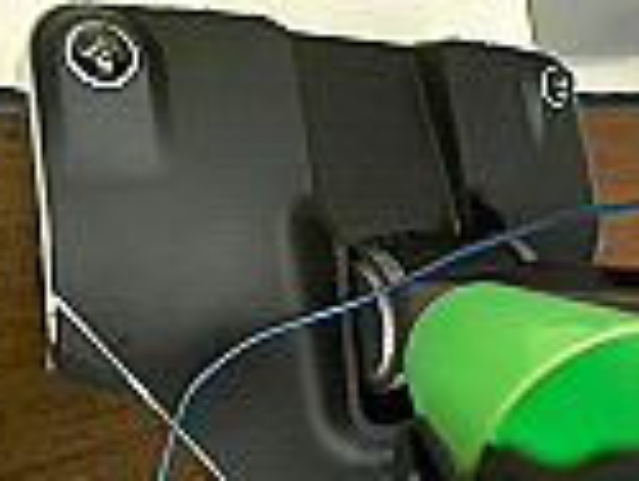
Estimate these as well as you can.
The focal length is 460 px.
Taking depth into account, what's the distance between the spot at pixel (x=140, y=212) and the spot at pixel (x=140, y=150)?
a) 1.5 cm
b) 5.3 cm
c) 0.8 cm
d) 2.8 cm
b) 5.3 cm
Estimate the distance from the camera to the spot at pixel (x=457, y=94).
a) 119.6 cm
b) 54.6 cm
b) 54.6 cm
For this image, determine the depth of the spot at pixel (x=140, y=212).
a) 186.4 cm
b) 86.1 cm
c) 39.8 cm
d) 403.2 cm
c) 39.8 cm
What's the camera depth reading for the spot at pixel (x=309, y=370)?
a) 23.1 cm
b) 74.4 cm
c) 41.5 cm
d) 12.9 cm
c) 41.5 cm
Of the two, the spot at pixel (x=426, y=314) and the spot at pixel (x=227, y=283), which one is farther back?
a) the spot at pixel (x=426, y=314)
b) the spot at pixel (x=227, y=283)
b) the spot at pixel (x=227, y=283)
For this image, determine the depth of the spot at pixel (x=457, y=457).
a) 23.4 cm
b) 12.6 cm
b) 12.6 cm
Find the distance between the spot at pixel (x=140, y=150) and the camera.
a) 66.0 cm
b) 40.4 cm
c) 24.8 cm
b) 40.4 cm
